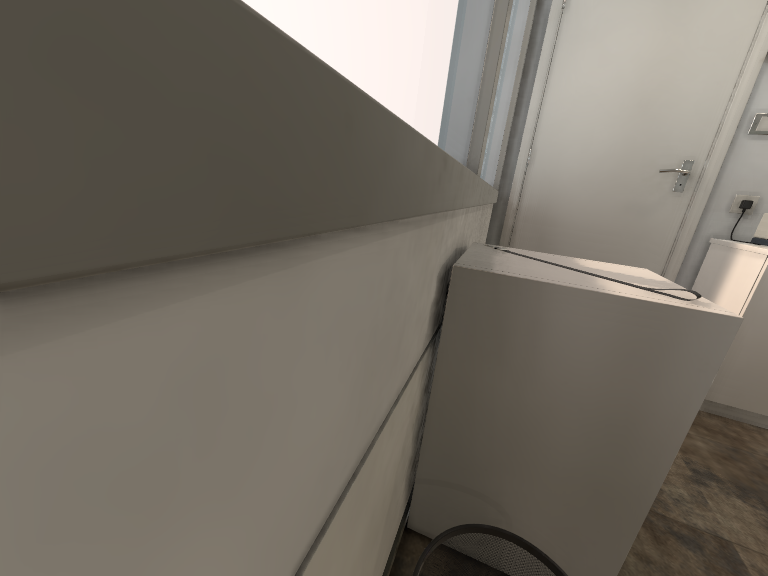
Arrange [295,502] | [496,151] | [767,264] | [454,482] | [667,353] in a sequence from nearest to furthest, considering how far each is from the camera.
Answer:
[295,502]
[667,353]
[454,482]
[767,264]
[496,151]

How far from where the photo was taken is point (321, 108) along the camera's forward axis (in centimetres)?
12.8

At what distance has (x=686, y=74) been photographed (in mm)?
1471

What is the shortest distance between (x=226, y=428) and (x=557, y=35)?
7.335 ft

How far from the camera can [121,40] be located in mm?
63

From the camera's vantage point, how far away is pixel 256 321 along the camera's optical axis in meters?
0.142

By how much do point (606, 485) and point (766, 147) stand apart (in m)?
1.854

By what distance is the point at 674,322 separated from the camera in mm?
482

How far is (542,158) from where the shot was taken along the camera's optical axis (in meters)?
1.779

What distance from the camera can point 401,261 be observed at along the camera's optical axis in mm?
337

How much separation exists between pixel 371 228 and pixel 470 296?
0.388 m

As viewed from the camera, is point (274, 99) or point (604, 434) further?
point (604, 434)

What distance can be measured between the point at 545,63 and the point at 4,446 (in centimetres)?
221.0

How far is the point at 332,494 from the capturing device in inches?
11.20

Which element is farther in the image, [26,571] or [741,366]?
[741,366]

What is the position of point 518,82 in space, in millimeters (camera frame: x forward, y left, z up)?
(1671, -713, 1089)

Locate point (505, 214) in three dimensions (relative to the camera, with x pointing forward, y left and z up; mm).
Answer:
(1925, -742, 449)

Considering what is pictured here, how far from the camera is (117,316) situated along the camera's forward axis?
88 mm

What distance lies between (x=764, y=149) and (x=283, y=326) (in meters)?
2.273

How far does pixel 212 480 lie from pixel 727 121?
2.268m

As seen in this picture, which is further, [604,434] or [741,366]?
[741,366]

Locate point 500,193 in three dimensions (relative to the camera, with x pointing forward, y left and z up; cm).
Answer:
(190.8, -70.5, 57.2)

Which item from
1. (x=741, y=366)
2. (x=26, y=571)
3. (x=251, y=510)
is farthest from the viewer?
(x=741, y=366)
